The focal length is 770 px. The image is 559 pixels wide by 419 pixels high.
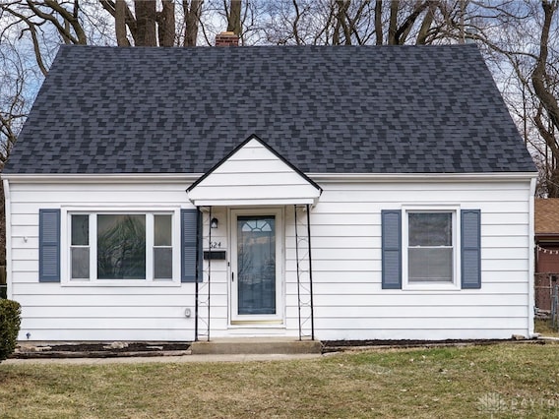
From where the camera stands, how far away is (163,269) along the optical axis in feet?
42.5

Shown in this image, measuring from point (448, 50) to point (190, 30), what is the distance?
38.6 feet

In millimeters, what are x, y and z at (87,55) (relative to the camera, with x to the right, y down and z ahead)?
(-3852, -3084, 15477)

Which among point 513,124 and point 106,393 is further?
point 513,124

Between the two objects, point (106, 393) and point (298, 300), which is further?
point (298, 300)

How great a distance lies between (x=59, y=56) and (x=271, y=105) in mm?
4450

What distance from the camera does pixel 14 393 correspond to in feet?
28.0

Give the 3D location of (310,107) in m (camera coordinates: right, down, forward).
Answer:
(0.57, -1.88, 14.30)

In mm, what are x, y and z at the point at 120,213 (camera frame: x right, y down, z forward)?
(-2668, 74, 12981)

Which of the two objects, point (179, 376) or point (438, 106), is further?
point (438, 106)

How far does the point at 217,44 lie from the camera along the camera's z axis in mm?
17128

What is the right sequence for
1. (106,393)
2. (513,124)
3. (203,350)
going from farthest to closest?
(513,124)
(203,350)
(106,393)

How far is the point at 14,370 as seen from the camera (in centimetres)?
1001

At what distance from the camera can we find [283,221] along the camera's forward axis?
1296cm

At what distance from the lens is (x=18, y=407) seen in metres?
7.97

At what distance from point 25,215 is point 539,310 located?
37.7 feet

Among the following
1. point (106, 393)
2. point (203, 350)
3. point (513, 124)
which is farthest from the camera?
point (513, 124)

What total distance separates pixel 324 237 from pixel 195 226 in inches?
84.8

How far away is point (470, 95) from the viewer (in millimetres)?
14490

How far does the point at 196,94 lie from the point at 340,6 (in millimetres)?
12871

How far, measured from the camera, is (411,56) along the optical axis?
15590 millimetres

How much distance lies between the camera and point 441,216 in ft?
42.7

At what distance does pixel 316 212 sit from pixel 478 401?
214 inches
